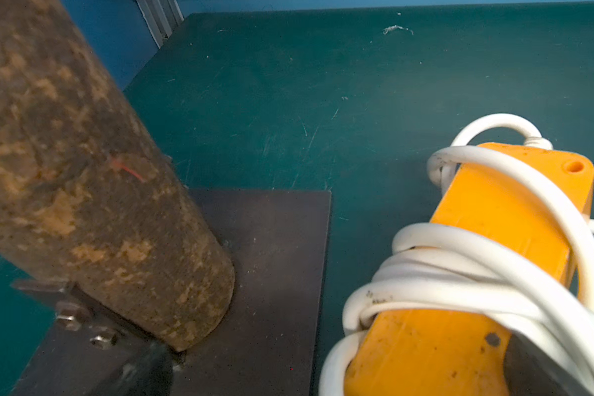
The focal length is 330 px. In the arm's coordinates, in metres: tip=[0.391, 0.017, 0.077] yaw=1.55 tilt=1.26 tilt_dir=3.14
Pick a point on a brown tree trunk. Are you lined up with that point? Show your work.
Brown tree trunk: pixel (3, 128)
Where the gripper would land if lowered straight down: (334, 340)
Offset right in the picture ≈ -0.070 m
Offset up in the picture ≈ 0.025 m
Picture right, in the arm's axes = (cos(yaw), sin(yaw)) = (cos(1.55), sin(1.55)) = (0.021, 1.000)
Picture up, in the arm's axes = (-sin(yaw), cos(yaw)) = (-1.000, 0.021)
Move = offset right × picture right + offset up × picture up = -0.070 × (0.021, 1.000) + 0.025 × (-1.000, 0.021) = (-0.026, -0.069) m
Target = tip + move = (0.391, 0.017) + (-0.026, -0.069) = (0.365, -0.052) m
Length of the move = √((-0.026)² + (-0.069)²) = 0.074 m
Lined up (within 0.02 m)? 0.074 ≥ 0.02, so no
